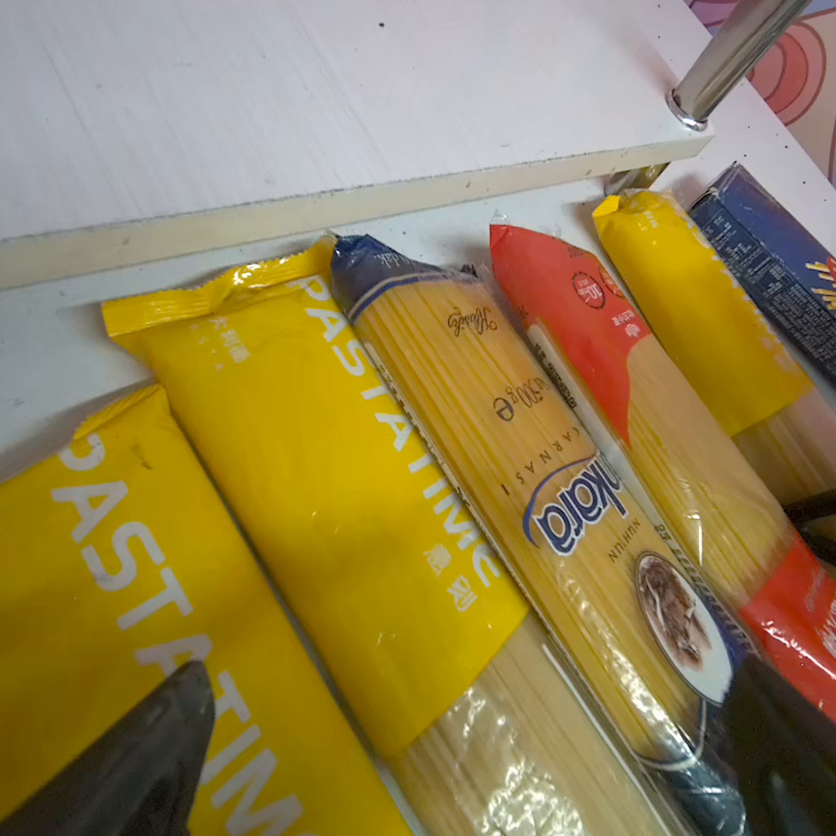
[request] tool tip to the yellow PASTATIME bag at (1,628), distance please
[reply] 112 millimetres
